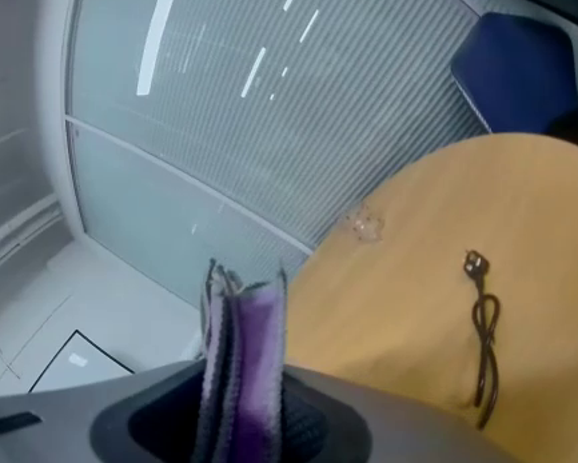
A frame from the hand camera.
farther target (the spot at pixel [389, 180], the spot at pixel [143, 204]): the spot at pixel [143, 204]
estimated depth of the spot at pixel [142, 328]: 1205mm
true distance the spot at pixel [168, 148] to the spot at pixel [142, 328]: 1393mm
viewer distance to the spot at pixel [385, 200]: 603mm
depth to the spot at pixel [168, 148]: 788mm
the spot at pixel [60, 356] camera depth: 609mm
